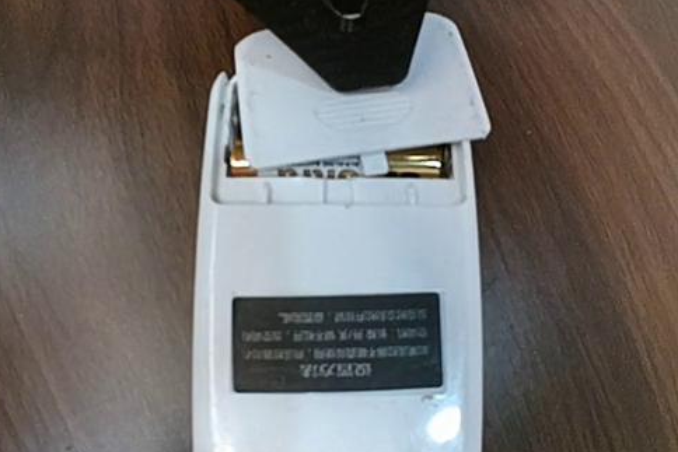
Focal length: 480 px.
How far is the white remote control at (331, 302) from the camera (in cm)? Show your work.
Real size ≈ 5.2 cm
Edges: (194, 300), (479, 306)
Apparent size = √((479 - 194)² + (306 - 300)²) = 285 px
Distance = focal length × real size / apparent size = 480 × 5.2 / 285 = 8.8 cm
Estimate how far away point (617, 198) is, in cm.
11.2
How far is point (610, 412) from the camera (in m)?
0.104
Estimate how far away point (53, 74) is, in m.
0.105
